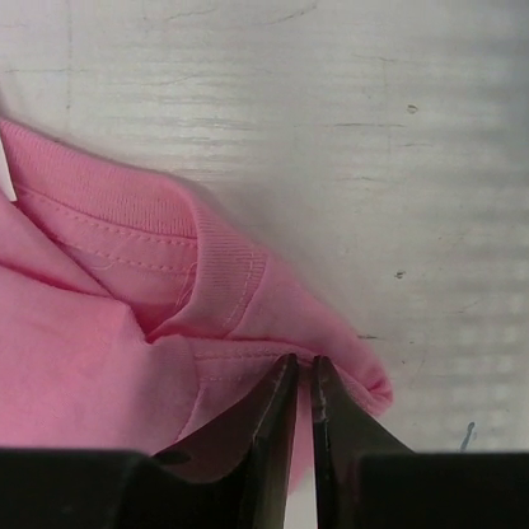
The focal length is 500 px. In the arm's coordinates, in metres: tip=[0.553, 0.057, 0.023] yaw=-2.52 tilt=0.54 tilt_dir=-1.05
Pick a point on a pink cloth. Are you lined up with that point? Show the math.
Pink cloth: at (97, 312)
Going straight down, the gripper lands at: (303, 368)
Gap right in the image ≈ -0.056 m
Gap up in the image ≈ 0.019 m
Image right, in the arm's axes = (cos(yaw), sin(yaw)) = (cos(-2.52), sin(-2.52)) = (-0.813, -0.582)
Image up, in the arm's axes = (-sin(yaw), cos(yaw)) = (0.582, -0.813)
Move = gap right × image right + gap up × image up = -0.056 × (-0.813, -0.582) + 0.019 × (0.582, -0.813) = (0.057, 0.017) m
New position = tip + move = (0.553, 0.057) + (0.057, 0.017) = (0.610, 0.074) m
Distance to move = √(0.057² + 0.017²) = 0.059 m
Lined up (within 0.02 m)? 0.059 ≥ 0.02, so no
